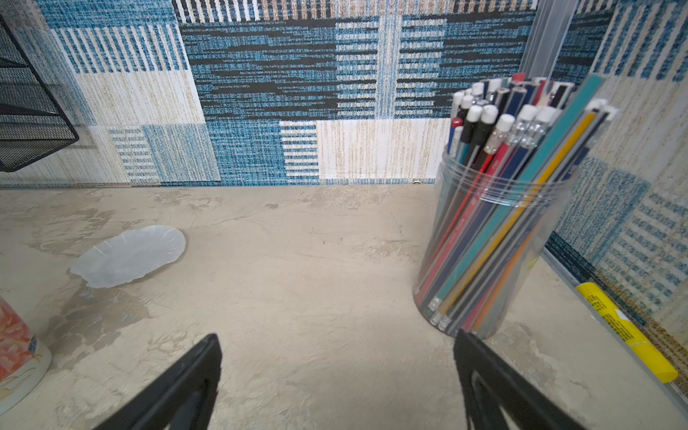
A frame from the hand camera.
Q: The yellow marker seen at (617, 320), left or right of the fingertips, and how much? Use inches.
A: 11.5 in to the right.
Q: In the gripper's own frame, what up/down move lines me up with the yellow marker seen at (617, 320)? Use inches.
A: 4.8 in down.
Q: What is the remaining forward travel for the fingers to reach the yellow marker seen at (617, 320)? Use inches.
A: About 4.8 in.
